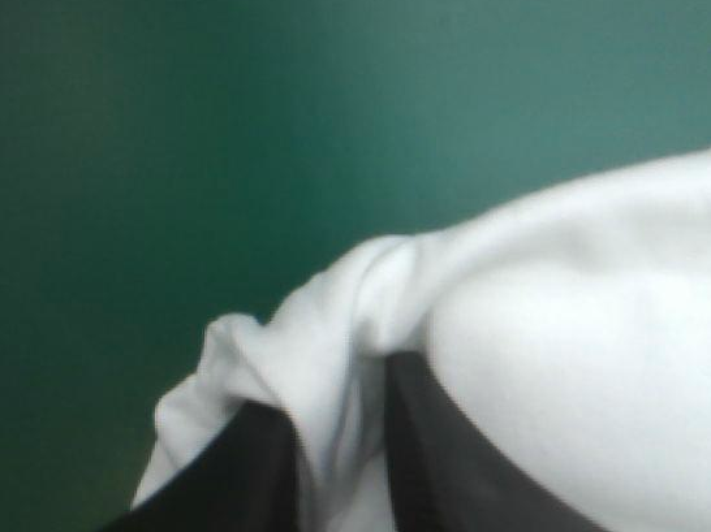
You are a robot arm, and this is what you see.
- What is the true 3D distance from point (276, 8) to point (610, 423)?
- 11 cm
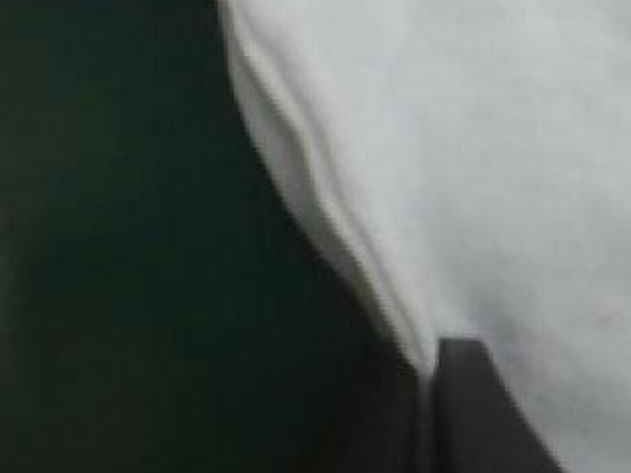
- What is the true 3D distance from point (222, 400) to point (454, 132)?
- 4 cm
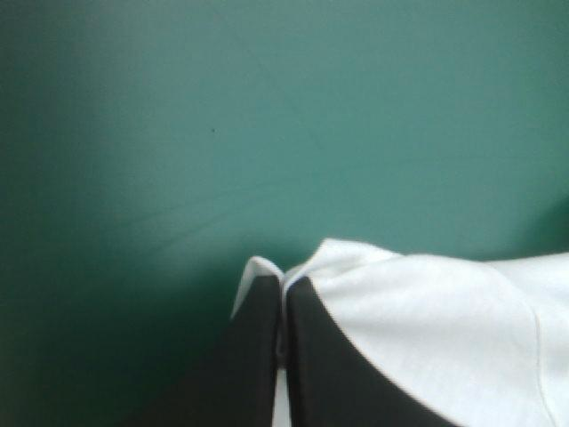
- What is the true 3D distance from point (412, 277) to point (122, 30)?
- 15 cm
